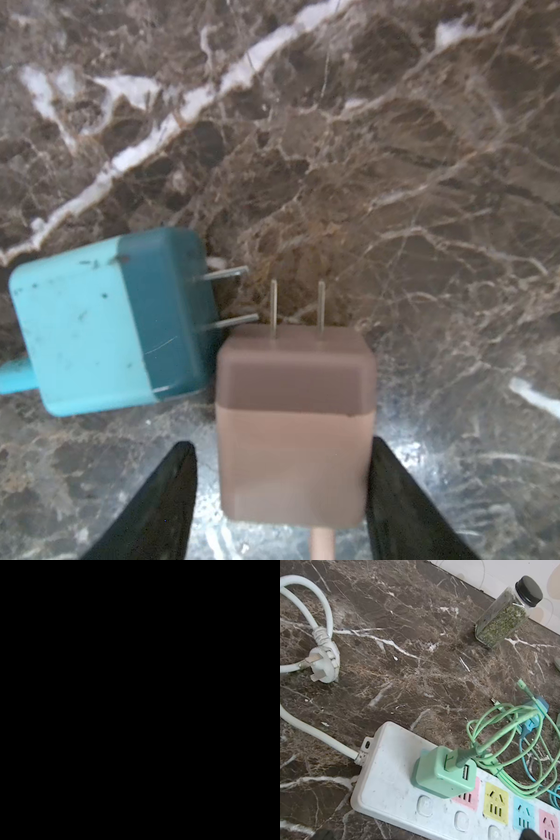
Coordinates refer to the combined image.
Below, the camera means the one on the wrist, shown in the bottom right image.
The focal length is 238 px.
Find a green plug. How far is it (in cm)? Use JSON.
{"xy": [442, 771], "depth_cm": 18.6}
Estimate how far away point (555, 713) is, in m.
0.45
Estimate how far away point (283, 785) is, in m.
0.20
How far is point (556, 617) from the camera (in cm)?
60.6
